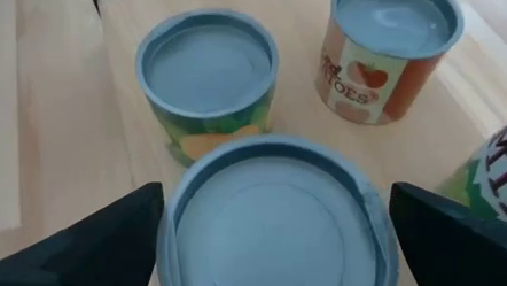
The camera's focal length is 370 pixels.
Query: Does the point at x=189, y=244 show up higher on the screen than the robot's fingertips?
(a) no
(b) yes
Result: a
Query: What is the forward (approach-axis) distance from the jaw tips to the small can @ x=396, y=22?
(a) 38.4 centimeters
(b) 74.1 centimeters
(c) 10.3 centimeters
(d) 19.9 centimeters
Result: c
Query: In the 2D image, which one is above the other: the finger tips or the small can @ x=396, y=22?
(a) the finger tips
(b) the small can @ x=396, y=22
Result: b
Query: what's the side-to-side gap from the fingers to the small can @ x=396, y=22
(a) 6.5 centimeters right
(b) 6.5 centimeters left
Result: a
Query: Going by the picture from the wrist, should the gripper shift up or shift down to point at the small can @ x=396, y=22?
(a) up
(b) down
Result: a
